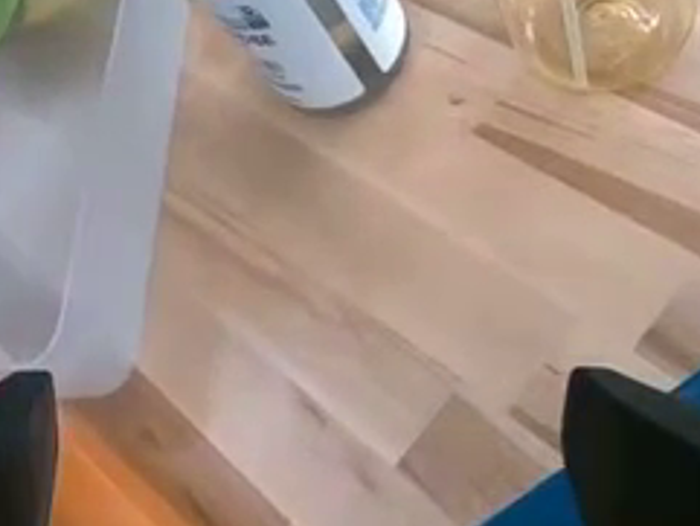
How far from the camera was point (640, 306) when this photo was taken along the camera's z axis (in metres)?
0.377

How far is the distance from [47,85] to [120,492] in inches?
10.34

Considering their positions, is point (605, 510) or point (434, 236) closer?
point (605, 510)

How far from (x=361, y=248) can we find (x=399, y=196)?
1.16 inches

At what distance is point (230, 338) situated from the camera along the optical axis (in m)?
0.438

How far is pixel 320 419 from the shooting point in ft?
1.331

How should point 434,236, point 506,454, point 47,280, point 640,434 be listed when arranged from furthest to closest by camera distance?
point 47,280
point 434,236
point 506,454
point 640,434

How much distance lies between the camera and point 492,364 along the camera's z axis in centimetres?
38.9

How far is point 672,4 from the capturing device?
0.381 meters

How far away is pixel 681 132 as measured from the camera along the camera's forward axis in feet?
1.309

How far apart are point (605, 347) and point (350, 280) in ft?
0.370

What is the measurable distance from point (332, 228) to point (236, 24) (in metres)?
0.103

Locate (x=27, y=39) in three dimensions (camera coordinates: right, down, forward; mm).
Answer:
(-206, -143, 581)

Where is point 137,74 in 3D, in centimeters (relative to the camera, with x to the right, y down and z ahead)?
(-10.9, -9.7, 47.3)

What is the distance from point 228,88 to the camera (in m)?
0.501

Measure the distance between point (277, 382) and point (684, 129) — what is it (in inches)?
7.82

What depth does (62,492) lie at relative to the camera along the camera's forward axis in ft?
1.436

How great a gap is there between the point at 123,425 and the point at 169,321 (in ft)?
0.179

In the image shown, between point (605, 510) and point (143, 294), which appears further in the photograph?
point (143, 294)

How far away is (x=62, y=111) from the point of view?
21.39 inches

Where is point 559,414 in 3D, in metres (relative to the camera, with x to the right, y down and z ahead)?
(0.078, 0.057, 0.372)

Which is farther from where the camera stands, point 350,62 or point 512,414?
point 350,62

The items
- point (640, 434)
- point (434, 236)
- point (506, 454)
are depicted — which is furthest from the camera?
point (434, 236)
